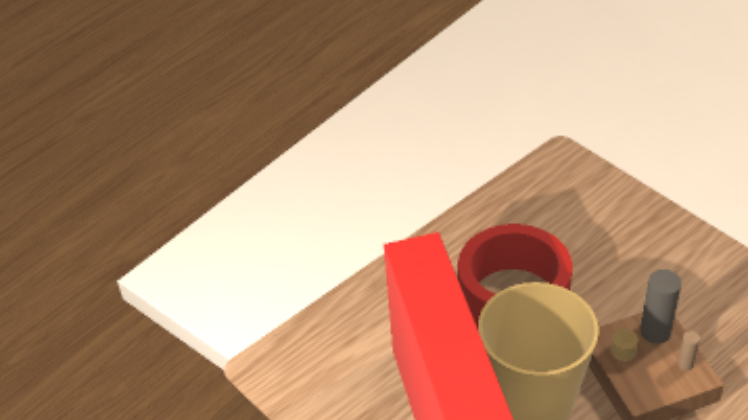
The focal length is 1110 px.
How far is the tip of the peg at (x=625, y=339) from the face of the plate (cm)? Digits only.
1.6
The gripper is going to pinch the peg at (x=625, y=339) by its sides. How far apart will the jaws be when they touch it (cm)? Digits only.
2.1
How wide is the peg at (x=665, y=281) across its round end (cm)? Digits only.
2.6
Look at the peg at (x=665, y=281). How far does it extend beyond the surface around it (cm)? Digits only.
6.4
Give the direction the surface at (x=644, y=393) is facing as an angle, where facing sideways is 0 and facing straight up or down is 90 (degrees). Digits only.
90
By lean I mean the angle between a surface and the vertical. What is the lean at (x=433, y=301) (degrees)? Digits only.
90
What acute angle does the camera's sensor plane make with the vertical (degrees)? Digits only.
44
